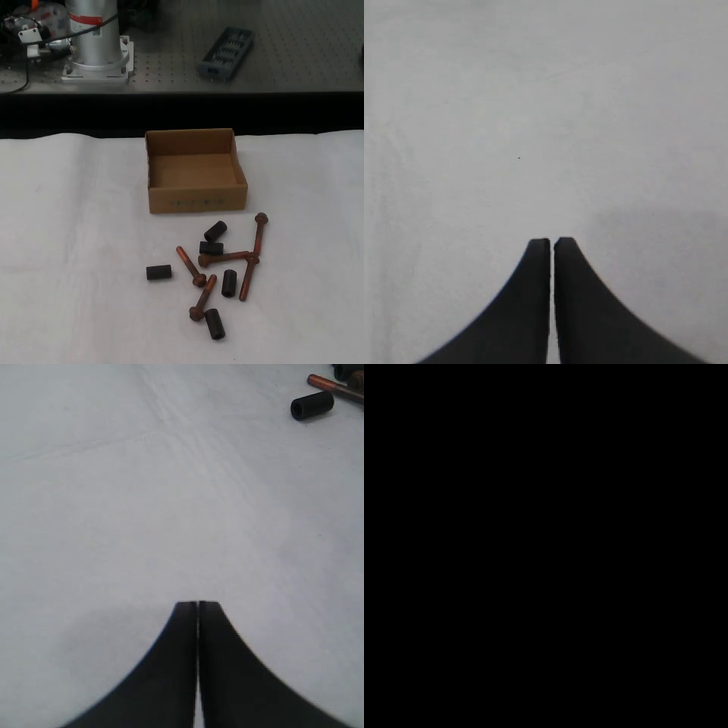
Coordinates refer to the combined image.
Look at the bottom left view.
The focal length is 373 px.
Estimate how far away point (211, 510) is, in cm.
26.5
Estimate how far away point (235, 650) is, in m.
0.086
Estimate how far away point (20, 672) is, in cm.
19.1
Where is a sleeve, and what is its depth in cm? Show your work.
Pixel: (312, 406)
Opposite edges: (291, 412), (333, 399)
Size in pixels = √((333 − 291)² + (412 − 399)²) = 44 px
Physical size ≈ 3.9 cm
Depth = focal length × physical size / size in pixels = 373 × 3.9 / 44 = 33.1 cm
